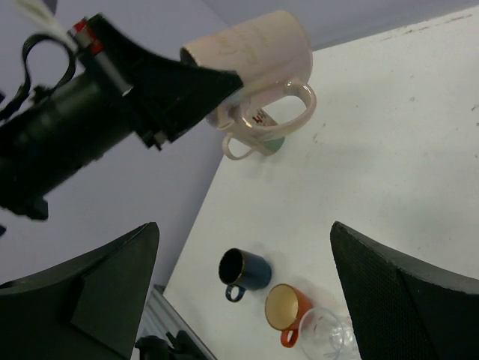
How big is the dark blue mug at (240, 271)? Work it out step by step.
True size: about 8.4 cm
Edges: (221, 281), (264, 259)
Apparent size = sqrt((264 - 221)^2 + (281 - 259)^2) = 48 px
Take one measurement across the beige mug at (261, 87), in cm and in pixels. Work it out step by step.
True size: about 11.0 cm
Edges: (235, 26), (283, 137)
Apparent size = sqrt((283 - 235)^2 + (137 - 26)^2) = 121 px
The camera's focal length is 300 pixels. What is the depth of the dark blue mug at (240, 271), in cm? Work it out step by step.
Distance = focal length * true size / apparent size = 300 * 8.4 / 48 = 52.5 cm
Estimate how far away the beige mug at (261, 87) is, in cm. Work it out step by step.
Distance = focal length * true size / apparent size = 300 * 11.0 / 121 = 27.3 cm
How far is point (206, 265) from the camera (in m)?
0.68
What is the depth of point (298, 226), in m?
0.53
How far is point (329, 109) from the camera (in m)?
0.59
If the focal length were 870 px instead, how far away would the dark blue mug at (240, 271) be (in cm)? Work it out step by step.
Distance = focal length * true size / apparent size = 870 * 8.4 / 48 = 152.2 cm
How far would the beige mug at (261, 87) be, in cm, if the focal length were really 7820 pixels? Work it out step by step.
Distance = focal length * true size / apparent size = 7820 * 11.0 / 121 = 710.9 cm
